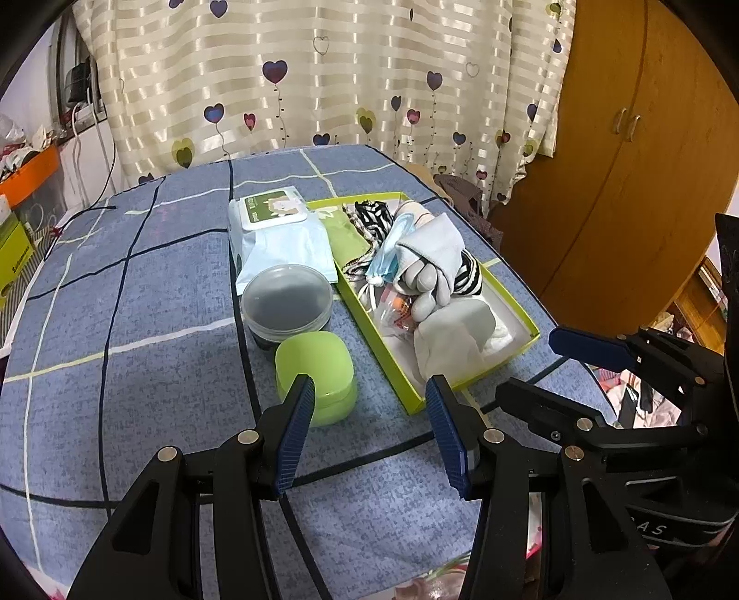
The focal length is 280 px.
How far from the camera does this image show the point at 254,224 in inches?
8.57

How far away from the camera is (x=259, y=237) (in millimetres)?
212

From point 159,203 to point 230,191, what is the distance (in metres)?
0.13

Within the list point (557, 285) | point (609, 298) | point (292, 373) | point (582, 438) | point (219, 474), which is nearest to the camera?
point (219, 474)

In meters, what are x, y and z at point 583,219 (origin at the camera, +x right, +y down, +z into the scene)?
(0.652, -0.275, 0.643)

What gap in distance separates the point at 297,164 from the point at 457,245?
384mm

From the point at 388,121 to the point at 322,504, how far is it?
0.73 m

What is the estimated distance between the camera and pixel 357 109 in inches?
21.67

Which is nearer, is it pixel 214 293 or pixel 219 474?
pixel 219 474

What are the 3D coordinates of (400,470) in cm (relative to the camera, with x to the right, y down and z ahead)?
(2.2, 10.5, 16.6)

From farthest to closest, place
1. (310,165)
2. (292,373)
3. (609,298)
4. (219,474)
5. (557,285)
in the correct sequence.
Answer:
(557,285) > (609,298) > (310,165) > (292,373) > (219,474)

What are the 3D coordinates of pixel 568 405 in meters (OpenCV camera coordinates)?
(0.092, 0.043, 0.101)

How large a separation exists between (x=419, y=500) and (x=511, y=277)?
25.8 cm

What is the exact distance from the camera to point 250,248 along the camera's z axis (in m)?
0.22

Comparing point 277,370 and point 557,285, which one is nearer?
point 277,370

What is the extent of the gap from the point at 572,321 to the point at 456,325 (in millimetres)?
861

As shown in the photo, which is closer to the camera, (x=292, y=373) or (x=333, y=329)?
(x=292, y=373)

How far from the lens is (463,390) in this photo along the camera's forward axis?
211mm

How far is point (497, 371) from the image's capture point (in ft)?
0.74

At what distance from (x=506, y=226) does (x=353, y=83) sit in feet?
2.38

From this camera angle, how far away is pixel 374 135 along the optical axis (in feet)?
2.00

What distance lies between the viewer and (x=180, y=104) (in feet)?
1.16

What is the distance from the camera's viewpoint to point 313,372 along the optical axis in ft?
0.51
